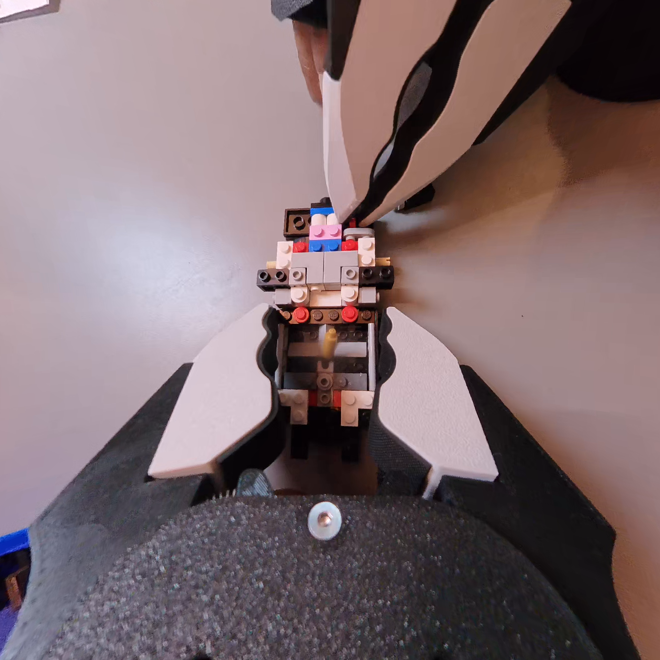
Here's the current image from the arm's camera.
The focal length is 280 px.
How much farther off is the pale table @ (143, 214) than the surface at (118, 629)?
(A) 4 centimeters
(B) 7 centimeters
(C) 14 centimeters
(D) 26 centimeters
C

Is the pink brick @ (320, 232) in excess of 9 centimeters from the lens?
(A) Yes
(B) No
A

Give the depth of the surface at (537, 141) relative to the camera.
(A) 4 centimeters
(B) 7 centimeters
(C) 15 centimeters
C

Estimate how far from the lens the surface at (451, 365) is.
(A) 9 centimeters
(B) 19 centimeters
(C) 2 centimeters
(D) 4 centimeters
A

